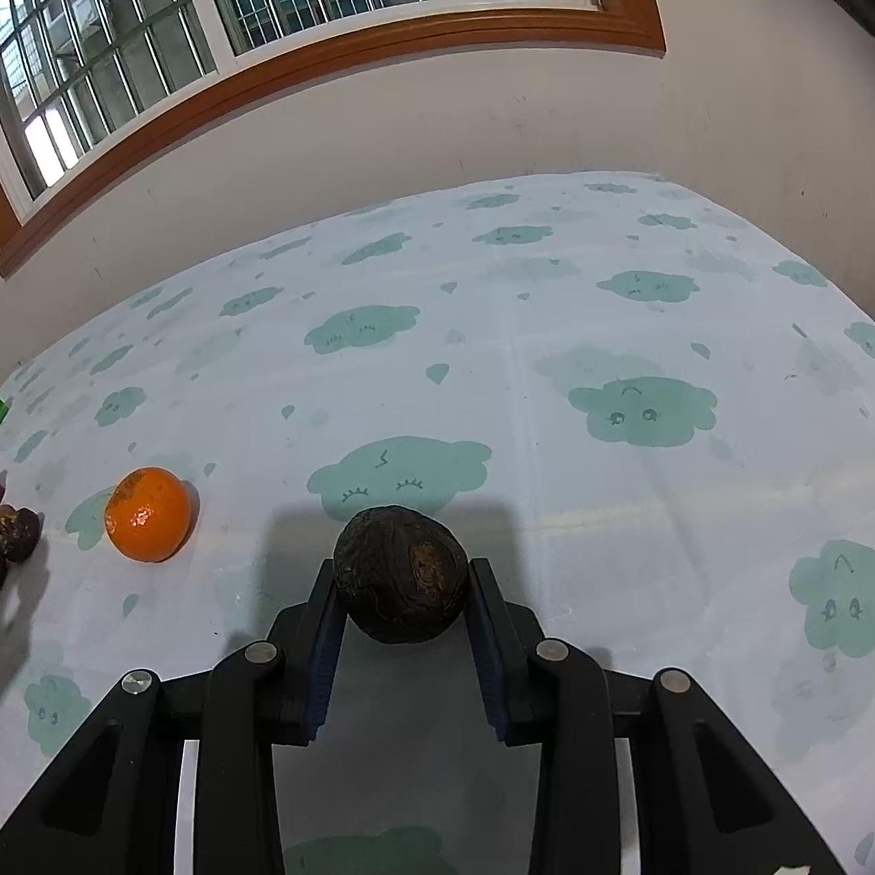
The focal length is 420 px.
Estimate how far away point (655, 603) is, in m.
0.106
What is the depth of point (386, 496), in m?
0.158
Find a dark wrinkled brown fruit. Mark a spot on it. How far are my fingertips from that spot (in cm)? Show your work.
Where the fingertips would meet: at (409, 581), depth ≈ 12.9 cm
Dark wrinkled brown fruit: at (398, 566), depth ≈ 10.1 cm
Forward = object depth - fingertip depth = 10.1 - 12.9 = -2.8 cm
Right of the fingertips ≈ -0.3 cm
Down from the fingertips ≈ -1.2 cm
Total distance = sqrt(forward^2 + right^2 + down^2) = sqrt((-2.8)^2 + (-0.3)^2 + (-1.2)^2) = 3.1 cm
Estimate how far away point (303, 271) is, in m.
0.346
